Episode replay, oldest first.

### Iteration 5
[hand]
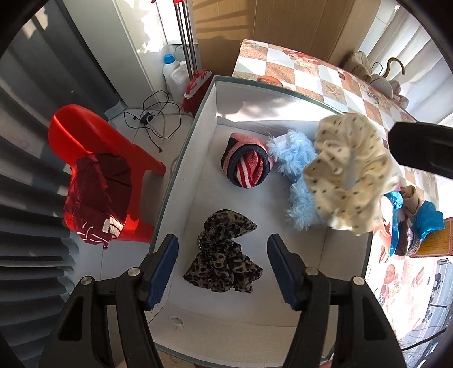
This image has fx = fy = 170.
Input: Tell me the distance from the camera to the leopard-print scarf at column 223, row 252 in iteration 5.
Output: 7.1 inches

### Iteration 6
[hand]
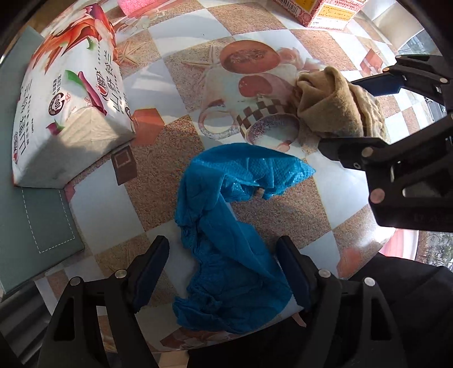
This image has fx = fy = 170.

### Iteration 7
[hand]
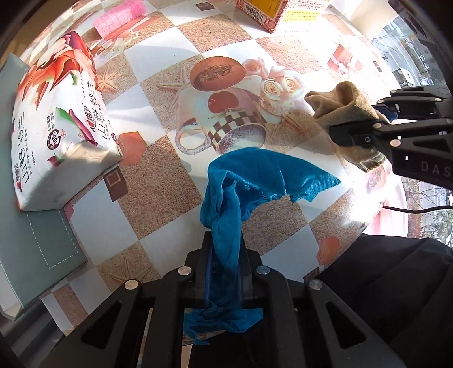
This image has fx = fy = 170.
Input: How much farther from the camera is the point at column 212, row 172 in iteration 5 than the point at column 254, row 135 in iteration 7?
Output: 3.9 inches
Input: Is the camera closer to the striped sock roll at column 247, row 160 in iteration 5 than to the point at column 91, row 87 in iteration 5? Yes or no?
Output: Yes
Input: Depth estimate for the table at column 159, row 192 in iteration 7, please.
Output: 5.2 inches
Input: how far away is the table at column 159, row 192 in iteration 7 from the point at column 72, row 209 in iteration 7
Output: 4.0 inches
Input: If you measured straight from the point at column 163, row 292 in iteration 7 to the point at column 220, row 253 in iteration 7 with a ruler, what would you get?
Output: 1.6 inches
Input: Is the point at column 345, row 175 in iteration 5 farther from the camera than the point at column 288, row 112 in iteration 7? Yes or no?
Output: No
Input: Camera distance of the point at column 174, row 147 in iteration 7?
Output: 5.2 inches
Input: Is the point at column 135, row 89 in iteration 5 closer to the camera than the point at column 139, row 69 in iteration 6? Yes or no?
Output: No
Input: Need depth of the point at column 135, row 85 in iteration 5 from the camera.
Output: 28.4 inches
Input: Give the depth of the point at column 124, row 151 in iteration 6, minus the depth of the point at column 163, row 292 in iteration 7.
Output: 2.0 inches
